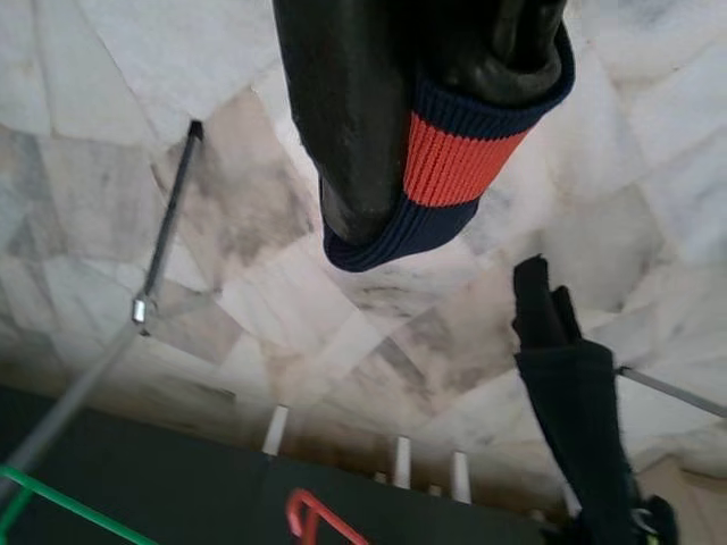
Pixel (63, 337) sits 126.3cm from the camera.
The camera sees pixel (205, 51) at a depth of 75.9cm.
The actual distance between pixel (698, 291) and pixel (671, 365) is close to 22.6cm.
